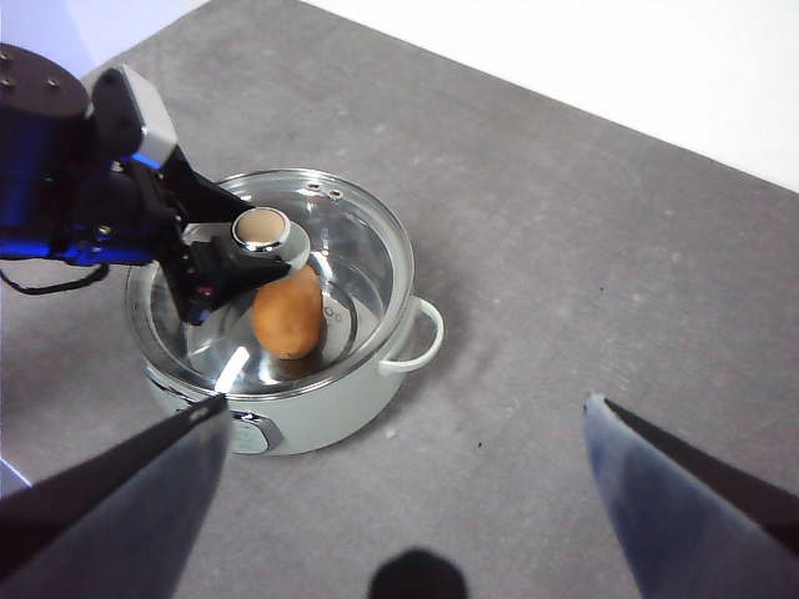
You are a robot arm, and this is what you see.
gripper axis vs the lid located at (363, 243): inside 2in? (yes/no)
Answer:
No
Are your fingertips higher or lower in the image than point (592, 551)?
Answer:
Higher
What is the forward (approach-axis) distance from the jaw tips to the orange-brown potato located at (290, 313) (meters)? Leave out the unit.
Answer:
0.336
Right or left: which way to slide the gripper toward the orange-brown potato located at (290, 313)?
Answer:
left
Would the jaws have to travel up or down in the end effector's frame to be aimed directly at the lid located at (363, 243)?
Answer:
down
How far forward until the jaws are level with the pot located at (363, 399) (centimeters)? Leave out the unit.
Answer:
29.5
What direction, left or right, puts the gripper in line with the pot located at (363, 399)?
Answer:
left
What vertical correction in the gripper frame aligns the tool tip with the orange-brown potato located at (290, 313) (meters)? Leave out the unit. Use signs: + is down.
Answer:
0.118
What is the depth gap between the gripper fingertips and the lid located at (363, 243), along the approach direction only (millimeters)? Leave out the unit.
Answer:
392
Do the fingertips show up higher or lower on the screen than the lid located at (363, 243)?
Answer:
Lower
